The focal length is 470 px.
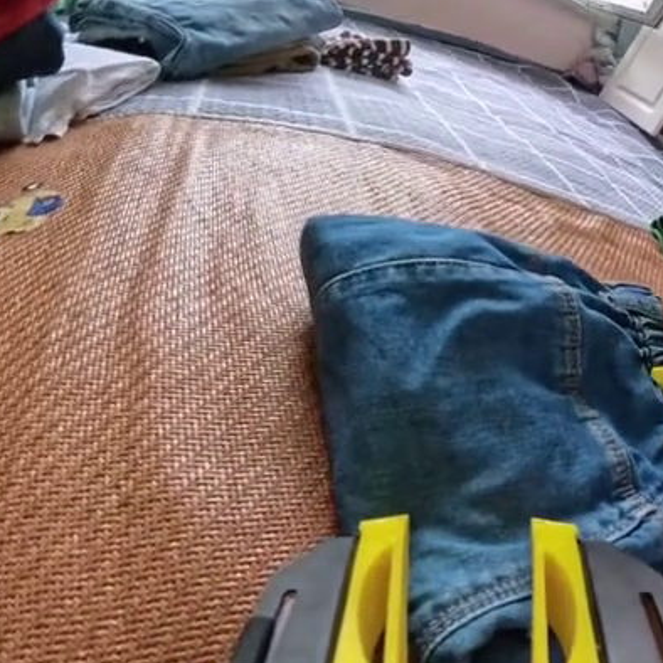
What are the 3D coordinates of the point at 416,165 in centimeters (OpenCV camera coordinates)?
(11.0, -24.8, 70.5)

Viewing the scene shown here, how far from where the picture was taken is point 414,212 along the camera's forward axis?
0.570 metres

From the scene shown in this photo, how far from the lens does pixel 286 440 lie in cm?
26.7

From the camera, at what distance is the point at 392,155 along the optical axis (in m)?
0.707

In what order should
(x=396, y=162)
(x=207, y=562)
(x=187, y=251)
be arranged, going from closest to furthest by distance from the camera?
1. (x=207, y=562)
2. (x=187, y=251)
3. (x=396, y=162)

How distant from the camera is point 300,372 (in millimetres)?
310

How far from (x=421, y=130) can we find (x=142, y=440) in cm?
79.5

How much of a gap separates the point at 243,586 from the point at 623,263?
2.452 feet

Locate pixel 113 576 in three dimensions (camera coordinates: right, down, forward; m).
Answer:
(-0.103, 0.096, 0.187)

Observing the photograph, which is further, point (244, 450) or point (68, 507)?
point (244, 450)

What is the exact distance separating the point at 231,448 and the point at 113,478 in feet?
0.210

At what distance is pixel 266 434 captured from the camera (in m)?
0.267

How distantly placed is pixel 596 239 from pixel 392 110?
0.462 meters

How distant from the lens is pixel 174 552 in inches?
7.95

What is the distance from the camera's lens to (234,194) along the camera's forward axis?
499 millimetres

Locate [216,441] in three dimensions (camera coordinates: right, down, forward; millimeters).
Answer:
(-64, 56, 256)

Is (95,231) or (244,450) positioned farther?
(95,231)

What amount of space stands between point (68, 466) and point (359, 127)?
697mm

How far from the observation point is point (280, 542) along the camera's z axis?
216 mm

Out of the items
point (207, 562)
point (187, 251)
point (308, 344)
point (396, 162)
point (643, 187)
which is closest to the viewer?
point (207, 562)

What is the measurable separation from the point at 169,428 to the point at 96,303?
0.420 feet

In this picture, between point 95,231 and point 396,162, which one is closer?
point 95,231

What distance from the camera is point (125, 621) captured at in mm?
171
